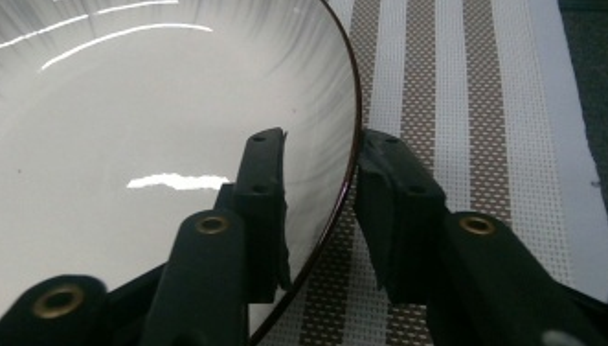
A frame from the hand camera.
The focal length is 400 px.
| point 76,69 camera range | 16.5 centimeters |
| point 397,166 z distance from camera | 8.1 centimeters |
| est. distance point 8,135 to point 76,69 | 3.8 centimeters |
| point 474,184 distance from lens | 12.4 centimeters |
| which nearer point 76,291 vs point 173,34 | point 76,291 |
